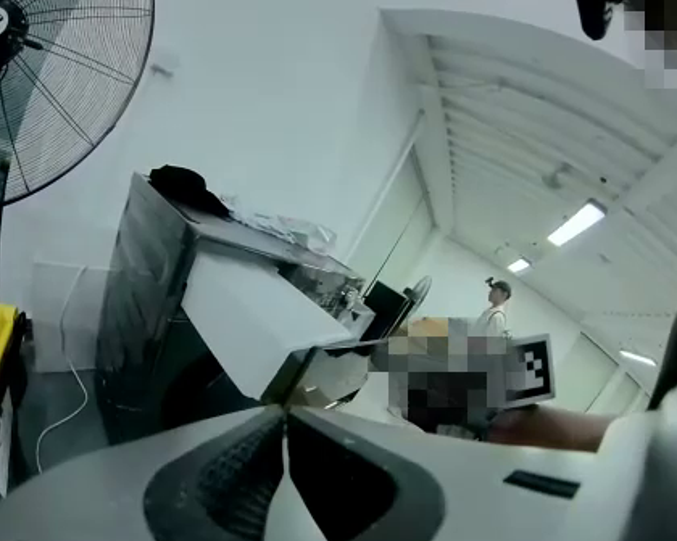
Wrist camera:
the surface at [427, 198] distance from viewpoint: 3.94 meters.
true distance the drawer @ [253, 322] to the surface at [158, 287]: 0.22 meters.
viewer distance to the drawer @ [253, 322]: 0.24 meters.
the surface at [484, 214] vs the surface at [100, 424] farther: The surface at [484, 214].
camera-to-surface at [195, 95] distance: 0.71 meters.
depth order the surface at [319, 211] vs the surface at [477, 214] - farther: The surface at [477, 214].
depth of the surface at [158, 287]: 0.32 meters.
